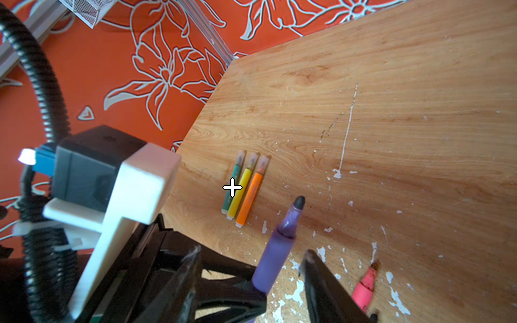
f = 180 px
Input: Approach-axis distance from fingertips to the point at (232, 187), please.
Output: 24.9 cm
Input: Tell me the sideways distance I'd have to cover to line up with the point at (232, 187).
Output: left 3.8 cm
